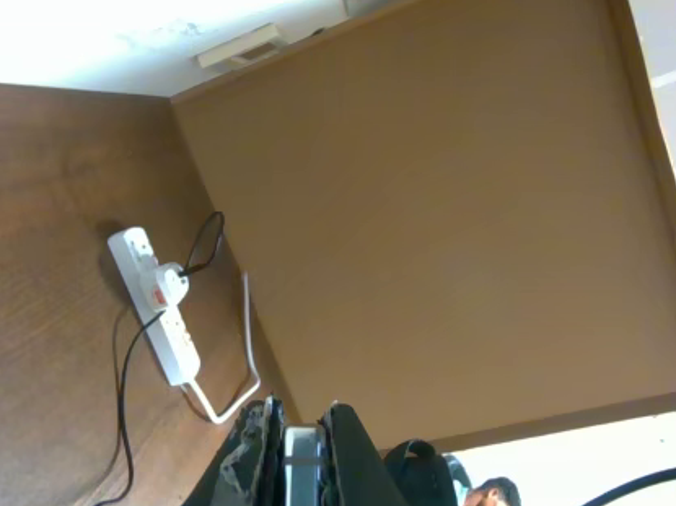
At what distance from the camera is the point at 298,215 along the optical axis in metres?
1.01

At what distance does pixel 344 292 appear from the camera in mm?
1040

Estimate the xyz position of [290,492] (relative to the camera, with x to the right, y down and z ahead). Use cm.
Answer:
(-0.7, 3.3, 7.4)

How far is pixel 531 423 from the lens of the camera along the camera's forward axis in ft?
3.44

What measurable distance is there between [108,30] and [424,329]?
0.76 m

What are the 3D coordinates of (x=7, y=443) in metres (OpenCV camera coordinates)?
(-0.259, 0.149, 0.401)

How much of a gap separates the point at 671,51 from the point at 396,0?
1.78m

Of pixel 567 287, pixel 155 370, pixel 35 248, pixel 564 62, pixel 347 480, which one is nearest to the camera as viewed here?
pixel 347 480

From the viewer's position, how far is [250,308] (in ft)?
3.42

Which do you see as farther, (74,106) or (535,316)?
(535,316)

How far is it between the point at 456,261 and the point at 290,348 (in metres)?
0.38

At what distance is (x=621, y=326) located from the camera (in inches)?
38.83

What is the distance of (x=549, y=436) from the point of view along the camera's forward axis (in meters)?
1.05

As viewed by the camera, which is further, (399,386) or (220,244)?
(399,386)

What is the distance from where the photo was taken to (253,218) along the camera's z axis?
1027mm

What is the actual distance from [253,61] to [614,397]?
906 millimetres

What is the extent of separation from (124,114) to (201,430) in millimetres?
472

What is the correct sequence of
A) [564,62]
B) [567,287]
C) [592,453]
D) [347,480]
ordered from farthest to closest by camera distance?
1. [592,453]
2. [567,287]
3. [564,62]
4. [347,480]

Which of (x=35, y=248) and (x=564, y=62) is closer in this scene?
(x=35, y=248)

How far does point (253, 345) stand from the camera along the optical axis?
3.251 ft

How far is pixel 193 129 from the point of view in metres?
1.00

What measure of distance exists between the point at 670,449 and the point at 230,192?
9.317 ft

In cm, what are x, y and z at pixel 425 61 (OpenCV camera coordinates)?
(15.2, -33.4, 92.0)
